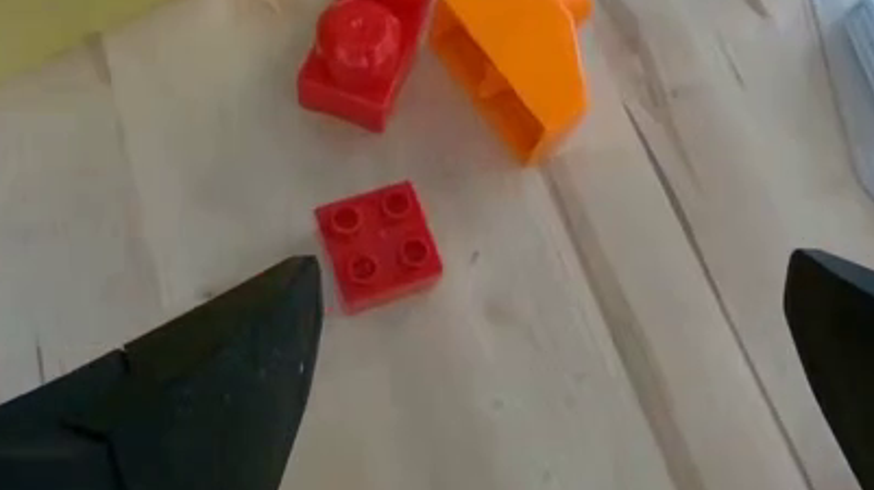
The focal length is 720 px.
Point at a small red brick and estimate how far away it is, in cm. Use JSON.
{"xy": [380, 245], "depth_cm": 21.7}
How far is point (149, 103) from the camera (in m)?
0.238
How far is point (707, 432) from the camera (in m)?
0.236
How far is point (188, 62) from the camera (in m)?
0.247
